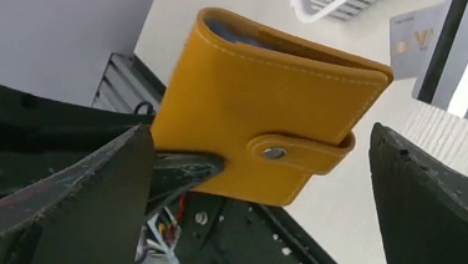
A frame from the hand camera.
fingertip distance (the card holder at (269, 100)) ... 3 centimeters
